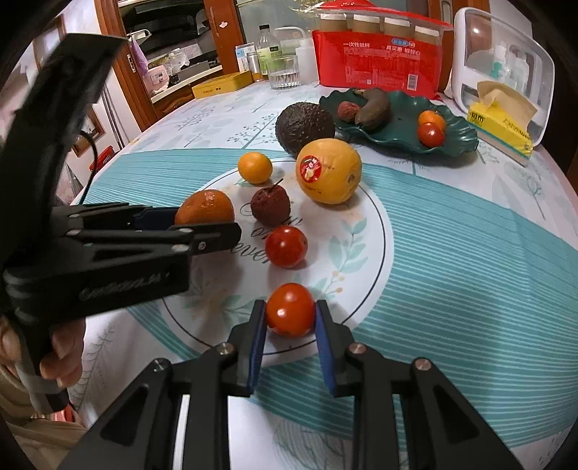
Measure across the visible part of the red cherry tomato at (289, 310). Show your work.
Actual span ≈ 3.0 cm
Opposite edges: (289, 337), (291, 282)
Span in pixels = √((291 − 289)² + (337 − 282)²) = 55 px
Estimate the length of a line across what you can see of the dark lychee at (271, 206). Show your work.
Actual span ≈ 3.0 cm
Opposite edges: (252, 213), (289, 200)
Span in pixels = √((289 − 252)² + (213 − 200)²) = 39 px
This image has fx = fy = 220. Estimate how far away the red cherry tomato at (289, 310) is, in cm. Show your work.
Depth = focal length × actual span ÷ span in pixels = 220 × 3.0 ÷ 55 = 12.0 cm
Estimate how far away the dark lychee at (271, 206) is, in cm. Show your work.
Depth = focal length × actual span ÷ span in pixels = 220 × 3.0 ÷ 39 = 16.9 cm
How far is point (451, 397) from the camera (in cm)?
4.6
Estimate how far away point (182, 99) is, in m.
1.180
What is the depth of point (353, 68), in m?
0.347
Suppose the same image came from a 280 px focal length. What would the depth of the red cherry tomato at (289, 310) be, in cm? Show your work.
Depth = focal length × actual span ÷ span in pixels = 280 × 3.0 ÷ 55 = 15.3 cm
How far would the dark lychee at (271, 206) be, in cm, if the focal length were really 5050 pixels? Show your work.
Depth = focal length × actual span ÷ span in pixels = 5050 × 3.0 ÷ 39 = 388.5 cm
